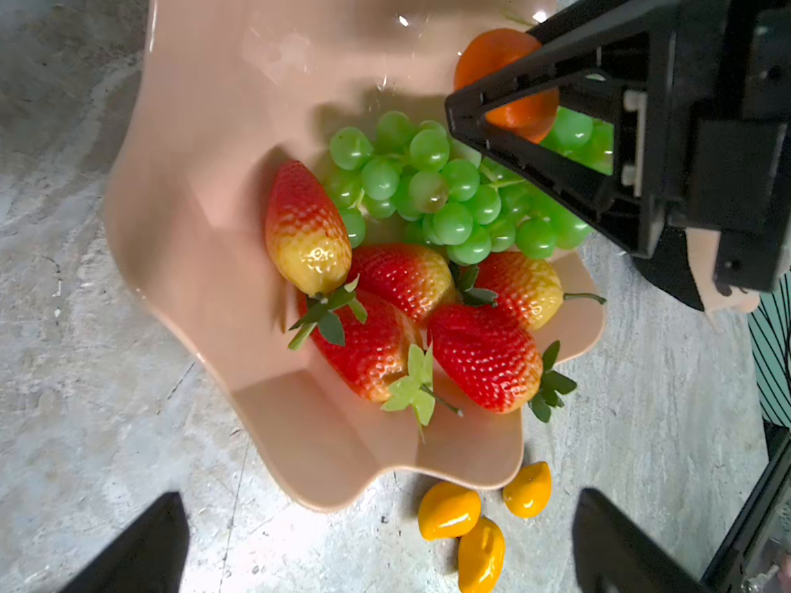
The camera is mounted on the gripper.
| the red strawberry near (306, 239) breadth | 31 mm |
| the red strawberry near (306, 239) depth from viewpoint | 182 mm |
